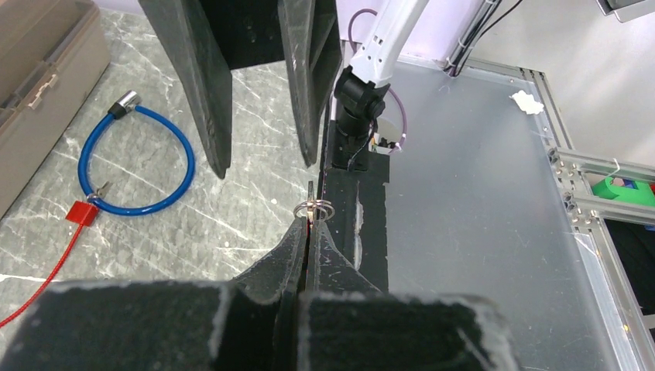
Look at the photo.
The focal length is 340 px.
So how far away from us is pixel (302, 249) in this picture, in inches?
Depth: 4.1 inches.

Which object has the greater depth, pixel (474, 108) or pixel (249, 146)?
The farther one is pixel (474, 108).

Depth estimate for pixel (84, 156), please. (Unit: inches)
21.6 inches from the camera.

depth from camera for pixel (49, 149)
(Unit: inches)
Depth: 21.3 inches.

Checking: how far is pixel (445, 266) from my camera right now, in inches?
I'd estimate 22.4 inches.

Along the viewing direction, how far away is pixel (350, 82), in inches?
It's about 21.9 inches away.

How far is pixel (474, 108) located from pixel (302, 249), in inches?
That's roughly 31.7 inches.

